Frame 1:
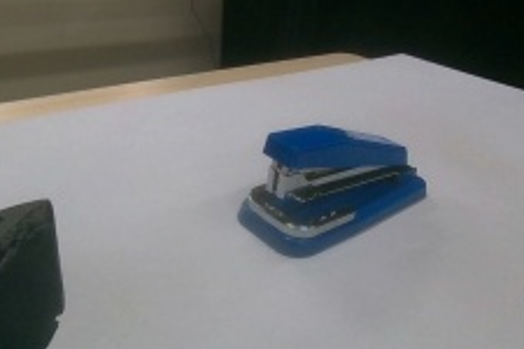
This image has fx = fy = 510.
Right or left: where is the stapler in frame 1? Right
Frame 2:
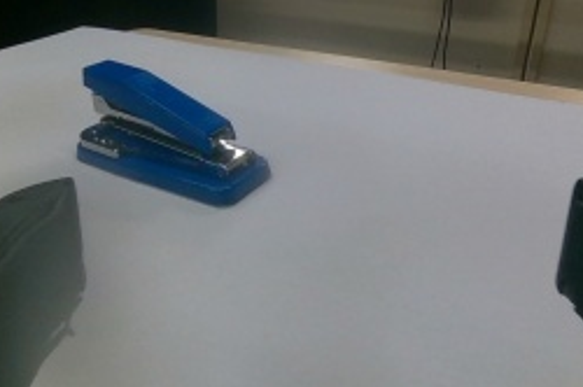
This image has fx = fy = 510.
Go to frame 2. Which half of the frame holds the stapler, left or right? Left
